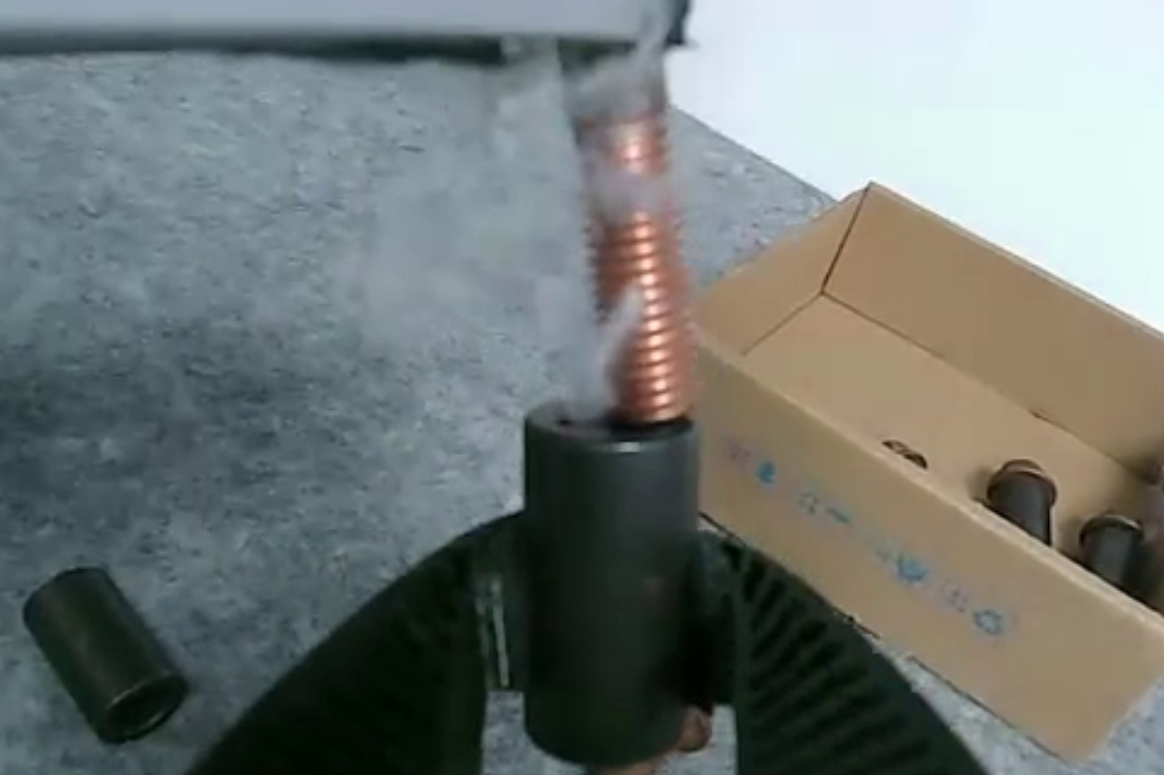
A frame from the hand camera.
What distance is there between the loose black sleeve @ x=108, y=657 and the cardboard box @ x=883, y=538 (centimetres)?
17.6
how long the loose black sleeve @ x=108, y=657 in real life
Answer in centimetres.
3.7
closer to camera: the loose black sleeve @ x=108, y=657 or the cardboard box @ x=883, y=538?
loose black sleeve
